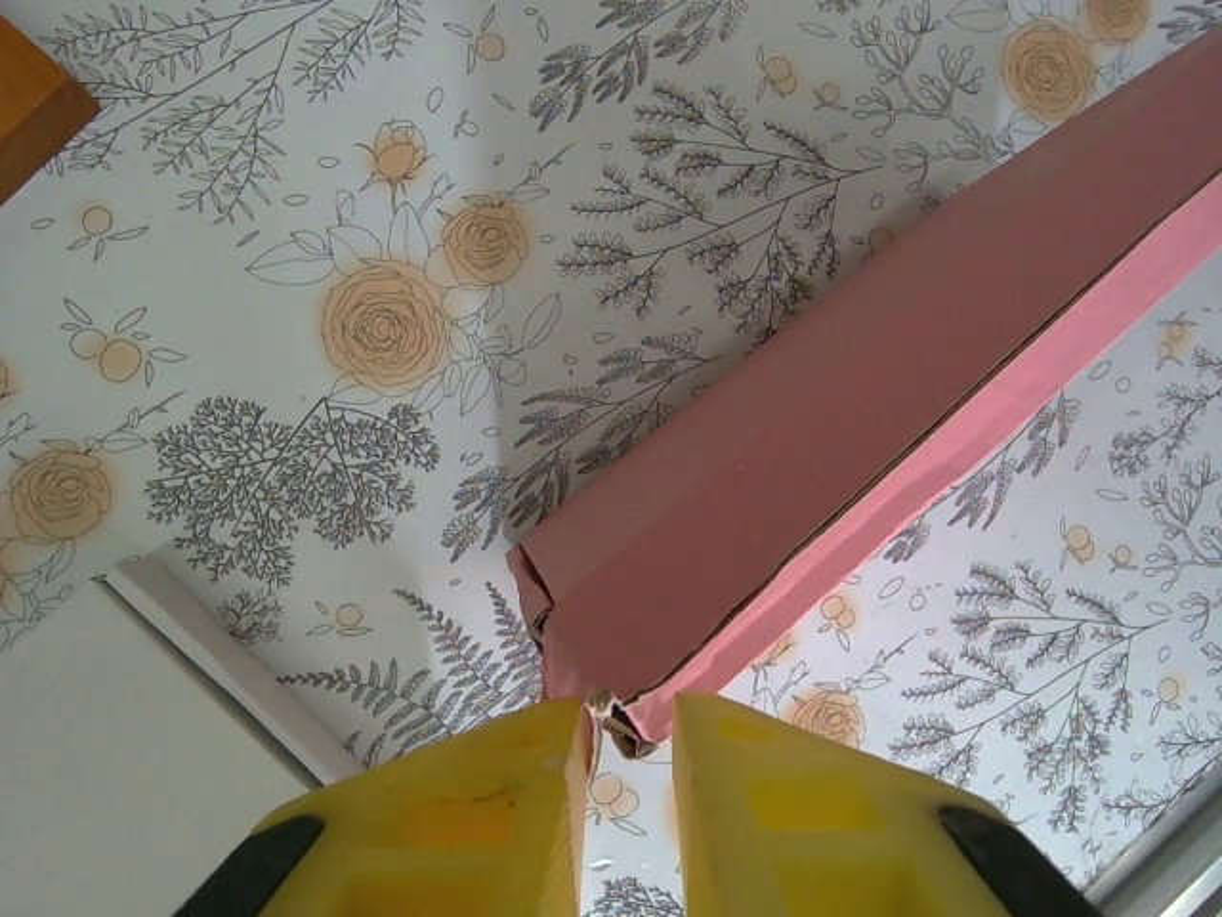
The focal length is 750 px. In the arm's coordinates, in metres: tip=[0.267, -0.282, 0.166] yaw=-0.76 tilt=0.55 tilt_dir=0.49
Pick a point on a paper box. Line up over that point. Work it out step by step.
Paper box: pixel (663, 577)
Spot straight below the gripper: (603, 690)
Gap right in the picture ~ 0.014 m
Gap up in the picture ~ 0.016 m
Picture right, in the arm's axes = (cos(yaw), sin(yaw)) = (cos(-0.76), sin(-0.76)) = (0.725, -0.689)
Picture up, in the arm's axes = (-sin(yaw), cos(yaw)) = (0.689, 0.725)
Move = gap right * picture right + gap up * picture up = 0.014 * (0.725, -0.689) + 0.016 * (0.689, 0.725) = (0.021, 0.002) m
New position = tip + move = (0.267, -0.282) + (0.021, 0.002) = (0.288, -0.280) m
Distance to move = sqrt(0.021**2 + 0.002**2) = 0.021 m
Lined up already (within 0.02 m)? 0.021 >= 0.02, so no
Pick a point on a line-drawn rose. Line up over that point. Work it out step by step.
Line-drawn rose: pixel (384, 316)
Spot straight below the gripper: (603, 690)
Gap right in the picture ~ -0.049 m
Gap up in the picture ~ 0.090 m
Picture right, in the arm's axes = (cos(yaw), sin(yaw)) = (cos(-0.76), sin(-0.76)) = (0.725, -0.689)
Picture up, in the arm's axes = (-sin(yaw), cos(yaw)) = (0.689, 0.725)
Move = gap right * picture right + gap up * picture up = -0.049 * (0.725, -0.689) + 0.090 * (0.689, 0.725) = (0.026, 0.099) m
New position = tip + move = (0.267, -0.282) + (0.026, 0.099) = (0.293, -0.183) m
Distance to move = sqrt(0.026**2 + 0.099**2) = 0.102 m
Lined up already (within 0.02 m)? 0.102 >= 0.02, so no
